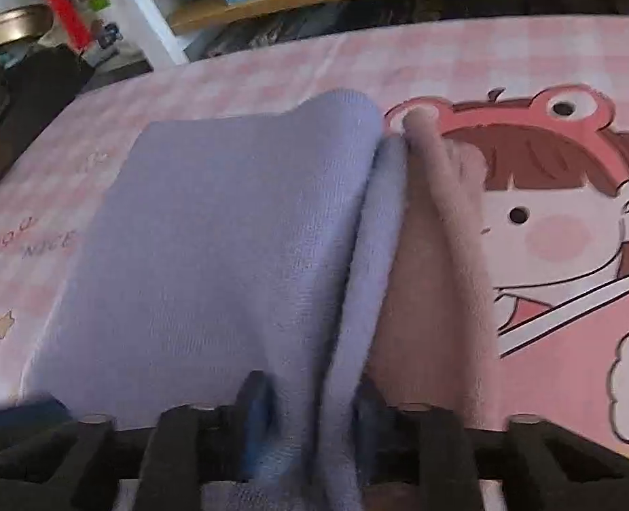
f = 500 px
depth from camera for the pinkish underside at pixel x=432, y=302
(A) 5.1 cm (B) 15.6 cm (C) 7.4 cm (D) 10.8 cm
B
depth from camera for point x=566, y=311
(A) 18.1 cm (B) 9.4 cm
A
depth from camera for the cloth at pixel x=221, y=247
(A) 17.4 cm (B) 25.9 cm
A
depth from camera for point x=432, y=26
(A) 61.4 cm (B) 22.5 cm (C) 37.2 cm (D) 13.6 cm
C
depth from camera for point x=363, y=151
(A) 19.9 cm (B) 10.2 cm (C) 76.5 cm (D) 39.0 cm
A
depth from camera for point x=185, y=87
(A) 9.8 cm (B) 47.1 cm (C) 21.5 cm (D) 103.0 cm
B
